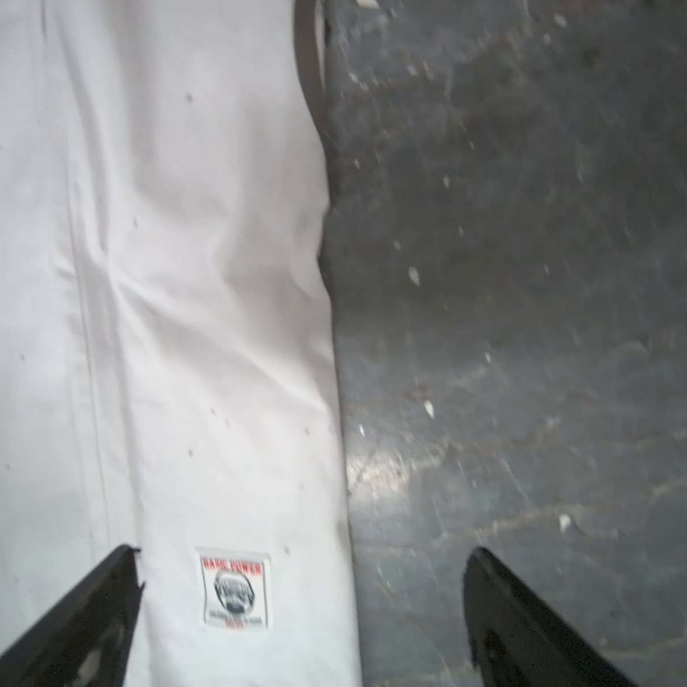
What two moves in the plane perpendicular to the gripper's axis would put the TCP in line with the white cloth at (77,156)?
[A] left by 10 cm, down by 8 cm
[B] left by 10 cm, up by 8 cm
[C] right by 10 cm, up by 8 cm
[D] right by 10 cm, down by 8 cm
[B] left by 10 cm, up by 8 cm
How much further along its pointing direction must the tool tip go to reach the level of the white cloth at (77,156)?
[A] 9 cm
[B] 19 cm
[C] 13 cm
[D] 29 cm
[C] 13 cm
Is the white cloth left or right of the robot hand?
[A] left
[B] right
[A] left
